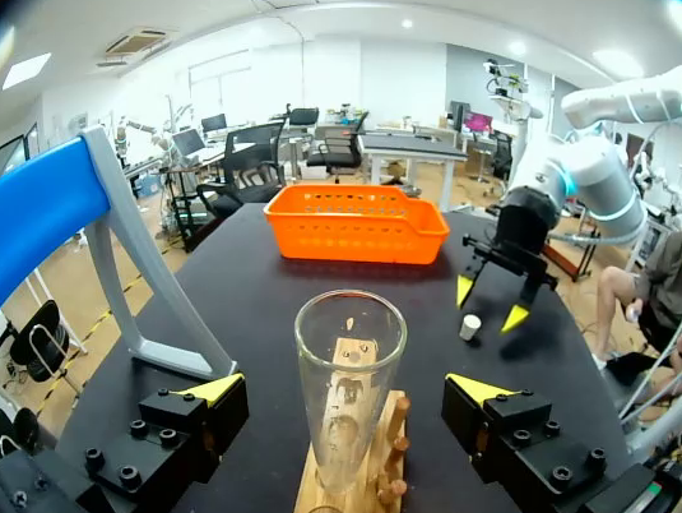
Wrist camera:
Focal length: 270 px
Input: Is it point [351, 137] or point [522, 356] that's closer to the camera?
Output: Point [522, 356], I think.
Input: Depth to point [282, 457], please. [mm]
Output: Its depth is about 189 millimeters.
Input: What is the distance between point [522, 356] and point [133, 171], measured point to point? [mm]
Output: Somewhere around 3261 millimeters.
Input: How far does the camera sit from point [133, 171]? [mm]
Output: Close to 2157 millimeters.
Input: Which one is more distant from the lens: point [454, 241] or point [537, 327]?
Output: That would be point [454, 241].
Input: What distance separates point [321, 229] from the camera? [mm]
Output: Roughly 413 millimeters.
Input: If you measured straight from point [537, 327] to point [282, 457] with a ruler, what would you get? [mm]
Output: 371 millimeters or so.
